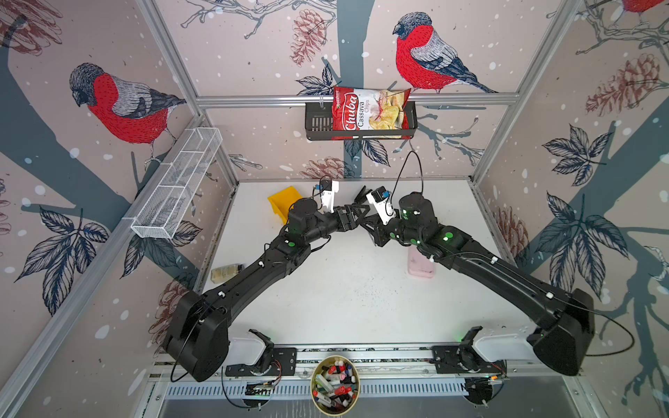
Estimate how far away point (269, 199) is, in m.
1.063
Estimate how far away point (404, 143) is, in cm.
113.6
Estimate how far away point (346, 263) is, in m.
0.962
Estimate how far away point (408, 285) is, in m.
0.901
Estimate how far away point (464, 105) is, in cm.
99.6
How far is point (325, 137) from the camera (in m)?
0.940
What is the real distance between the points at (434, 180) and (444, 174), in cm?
6.2
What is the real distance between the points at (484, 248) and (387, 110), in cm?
56.6
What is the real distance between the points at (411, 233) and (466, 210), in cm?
64.3
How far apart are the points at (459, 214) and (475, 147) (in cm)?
31.9
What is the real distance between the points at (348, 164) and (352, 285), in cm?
57.3
